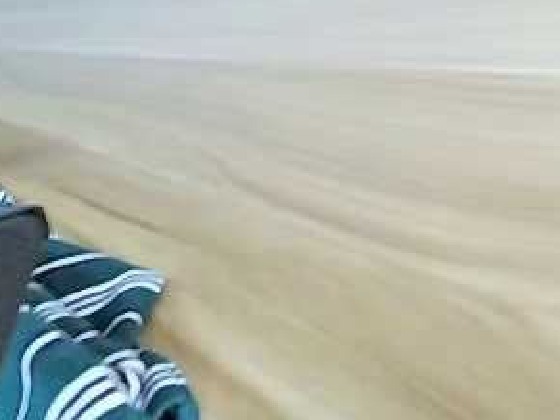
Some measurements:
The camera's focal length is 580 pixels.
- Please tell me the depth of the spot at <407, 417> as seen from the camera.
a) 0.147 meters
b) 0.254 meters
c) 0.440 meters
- a
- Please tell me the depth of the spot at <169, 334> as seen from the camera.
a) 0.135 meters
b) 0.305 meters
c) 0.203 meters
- c
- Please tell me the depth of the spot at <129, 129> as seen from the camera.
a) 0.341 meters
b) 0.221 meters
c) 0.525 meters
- a
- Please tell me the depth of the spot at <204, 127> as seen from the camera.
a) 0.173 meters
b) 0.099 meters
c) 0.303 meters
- c
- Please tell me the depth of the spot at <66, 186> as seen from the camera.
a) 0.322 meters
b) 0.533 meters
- a
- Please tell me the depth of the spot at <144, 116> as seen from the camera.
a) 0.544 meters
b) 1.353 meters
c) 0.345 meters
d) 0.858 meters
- c
